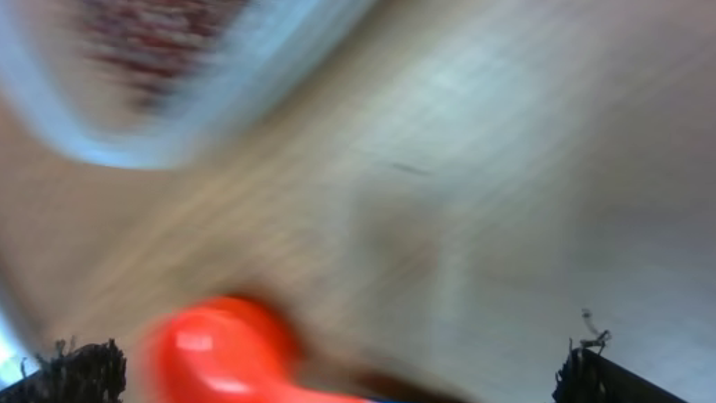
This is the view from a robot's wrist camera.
Taking depth into account, the spot at (558, 357) and the spot at (99, 323) are 0.248 meters apart.
From where the picture was taken, the spot at (632, 92) is about 0.154 meters away.
The depth of the spot at (528, 254) is 0.173 meters.
In this image, the depth of the spot at (146, 396) is roughly 0.257 meters.
The range from the camera to the spot at (159, 11) is 0.170 meters.
Along the camera's viewing axis, the spot at (580, 398) is 0.089 meters out.
